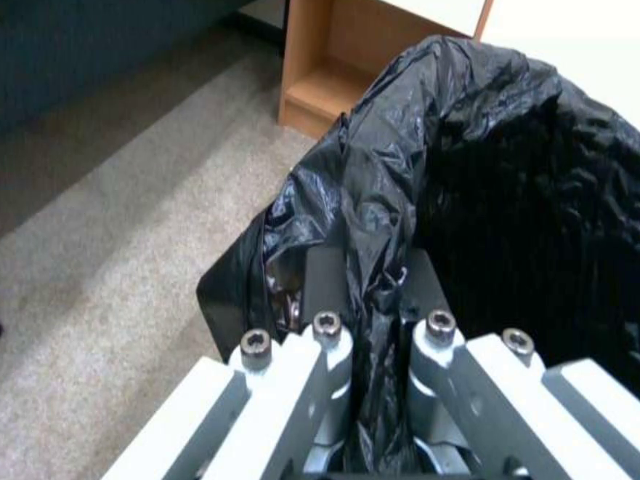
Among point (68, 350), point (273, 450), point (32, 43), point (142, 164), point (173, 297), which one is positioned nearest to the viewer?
point (273, 450)

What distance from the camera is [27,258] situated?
51.4 cm

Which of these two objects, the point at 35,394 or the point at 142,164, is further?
the point at 142,164

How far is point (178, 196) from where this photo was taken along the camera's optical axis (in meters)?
0.66

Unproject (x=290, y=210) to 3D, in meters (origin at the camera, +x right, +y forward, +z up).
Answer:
(-0.012, 0.141, 0.009)

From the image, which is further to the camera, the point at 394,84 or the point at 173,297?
the point at 173,297

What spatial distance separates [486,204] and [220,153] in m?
0.66

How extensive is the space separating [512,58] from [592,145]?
5.2cm

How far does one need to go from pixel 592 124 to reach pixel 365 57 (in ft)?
3.09

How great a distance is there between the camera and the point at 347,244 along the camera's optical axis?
0.11 m

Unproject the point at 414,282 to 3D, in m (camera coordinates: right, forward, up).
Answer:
(0.030, 0.113, -0.010)

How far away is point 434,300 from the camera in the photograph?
107 mm

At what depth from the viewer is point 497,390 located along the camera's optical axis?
7.2cm

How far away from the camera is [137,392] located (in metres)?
0.43

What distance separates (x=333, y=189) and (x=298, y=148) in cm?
71.7

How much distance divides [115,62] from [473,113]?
19.20 inches

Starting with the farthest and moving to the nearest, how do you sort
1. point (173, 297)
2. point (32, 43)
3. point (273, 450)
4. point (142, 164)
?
point (142, 164)
point (173, 297)
point (32, 43)
point (273, 450)

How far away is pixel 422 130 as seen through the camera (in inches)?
5.34

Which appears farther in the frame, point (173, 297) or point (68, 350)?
point (173, 297)

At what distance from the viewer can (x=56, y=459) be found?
0.37 m

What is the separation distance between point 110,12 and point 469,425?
1.728 feet

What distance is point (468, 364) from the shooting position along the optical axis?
0.08 m

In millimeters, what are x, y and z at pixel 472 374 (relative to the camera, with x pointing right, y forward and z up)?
(35, 80, -23)
